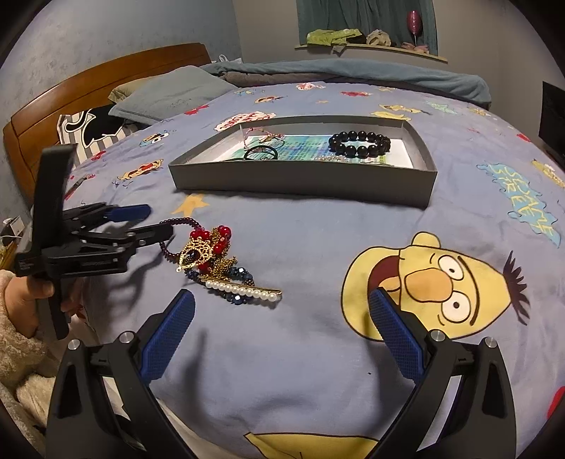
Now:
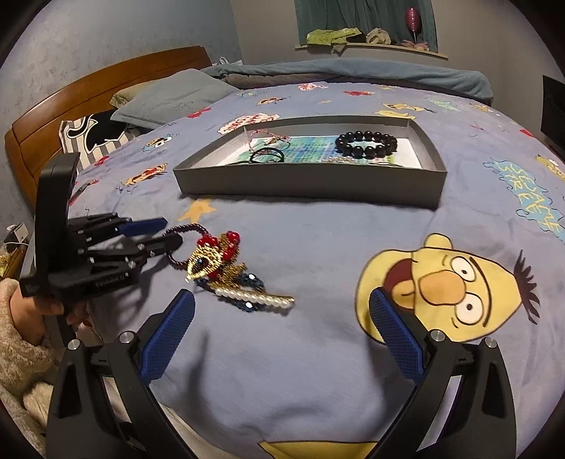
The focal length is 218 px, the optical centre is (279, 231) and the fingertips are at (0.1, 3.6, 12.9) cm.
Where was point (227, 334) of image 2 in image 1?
[217, 328]
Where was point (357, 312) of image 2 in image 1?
[343, 307]
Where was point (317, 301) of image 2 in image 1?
[305, 296]
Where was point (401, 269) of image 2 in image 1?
[388, 266]
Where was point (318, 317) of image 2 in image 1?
[306, 312]
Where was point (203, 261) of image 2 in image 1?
[195, 254]
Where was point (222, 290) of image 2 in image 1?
[212, 283]
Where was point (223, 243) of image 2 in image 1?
[214, 237]
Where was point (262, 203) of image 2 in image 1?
[255, 199]
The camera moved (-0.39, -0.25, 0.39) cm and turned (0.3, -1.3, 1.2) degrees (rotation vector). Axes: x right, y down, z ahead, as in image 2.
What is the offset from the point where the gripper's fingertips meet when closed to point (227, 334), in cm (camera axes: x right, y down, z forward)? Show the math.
In image 1: (217, 328)
Lens distortion: too large to triangulate
Depth: about 13.1 cm
Right of the camera: about -3.5 cm
Down from the camera: about 6.9 cm
Offset = (right, down, depth) - fingertips = (-3.5, 6.9, 13.1) - (0.1, 3.6, 12.9) = (-3.6, 3.3, 0.2) cm
Is that point where the fingertips would close? no
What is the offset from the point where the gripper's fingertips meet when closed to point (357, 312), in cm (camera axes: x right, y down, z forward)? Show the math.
In image 1: (343, 307)
Lens distortion: small
Without the rotation = (343, 307) rotated by (-0.3, 1.3, -1.2) degrees = (350, 307)
Disparity in x = 350 - 357 = -7 px, too small to triangulate
Depth: about 11.7 cm
Right of the camera: about 4.6 cm
Down from the camera: about 4.8 cm
Offset = (right, down, depth) - fingertips = (4.6, 4.8, 11.7) - (0.1, 3.6, 12.9) = (4.5, 1.2, -1.2) cm
Is that point where the fingertips would close? maybe
